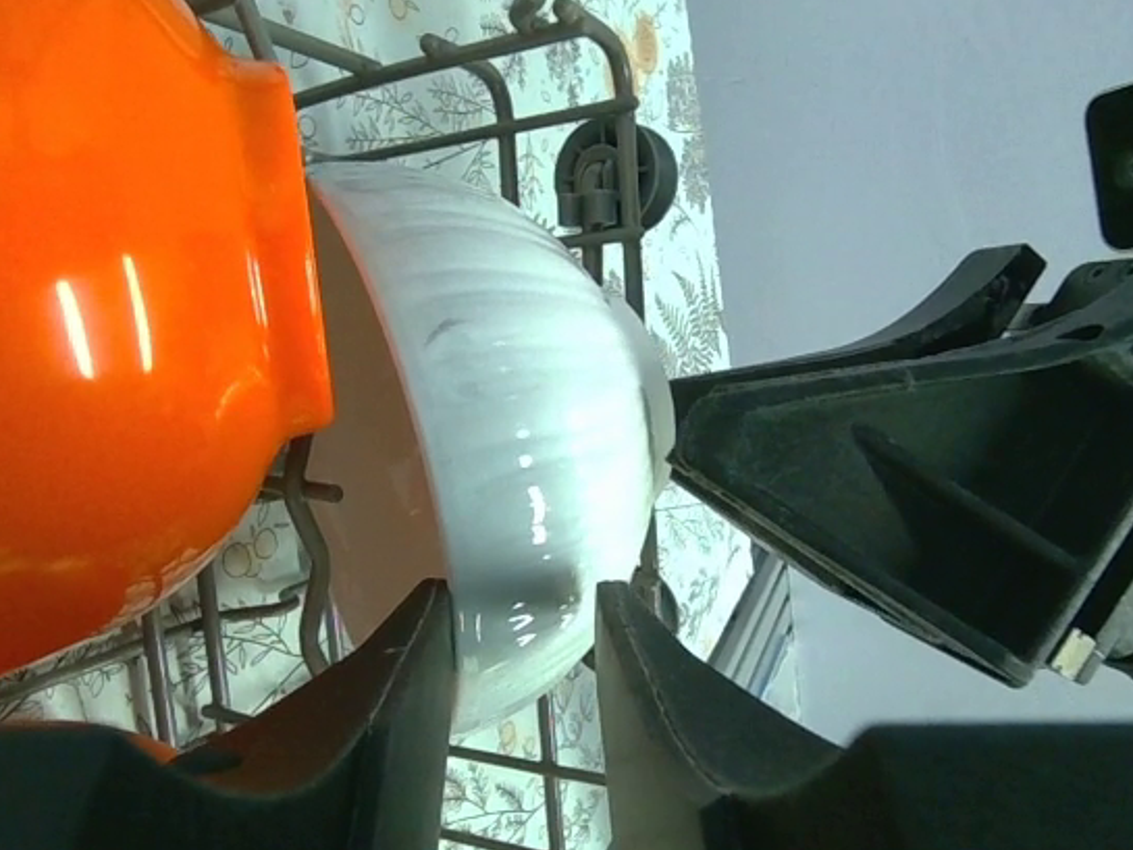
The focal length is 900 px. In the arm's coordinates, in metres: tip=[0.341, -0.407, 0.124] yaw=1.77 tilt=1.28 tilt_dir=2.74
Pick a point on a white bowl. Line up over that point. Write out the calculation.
White bowl: pixel (491, 449)
Going straight down, the gripper lands at: (529, 587)
Error right in the image ~ -0.017 m
Error up in the image ~ 0.022 m
Image right, in the arm's axes = (cos(yaw), sin(yaw)) = (cos(1.77), sin(1.77)) = (-0.198, 0.980)
Image up, in the arm's axes = (-sin(yaw), cos(yaw)) = (-0.980, -0.198)
Move = error right * image right + error up * image up = -0.017 * (-0.198, 0.980) + 0.022 * (-0.980, -0.198) = (-0.018, -0.021) m
Goal = tip + move = (0.341, -0.407) + (-0.018, -0.021) = (0.323, -0.428) m
Length of the move = sqrt((-0.018)**2 + (-0.021)**2) = 0.028 m
Lined up before the move (within 0.02 m)? 0.028 >= 0.02, so no
